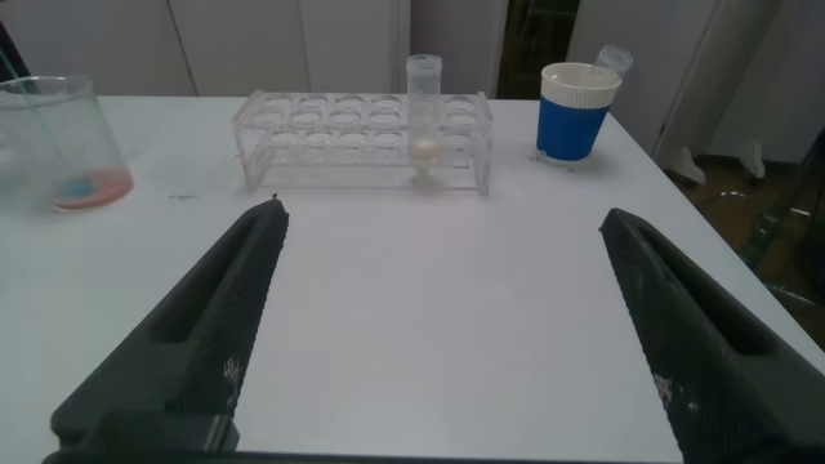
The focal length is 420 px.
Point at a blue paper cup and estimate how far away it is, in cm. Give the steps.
Pixel: (580, 85)
Endpoints: (575, 162), (582, 63)
Apparent size = √((582 - 575)² + (162 - 63)²) = 99 px
Real size ≈ 10.4 cm
Depth = focal length · real size / apparent size = 420 · 10.4 / 99 = 44.1 cm
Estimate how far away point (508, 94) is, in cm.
242.3
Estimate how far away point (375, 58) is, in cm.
108.4
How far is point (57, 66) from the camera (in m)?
1.163
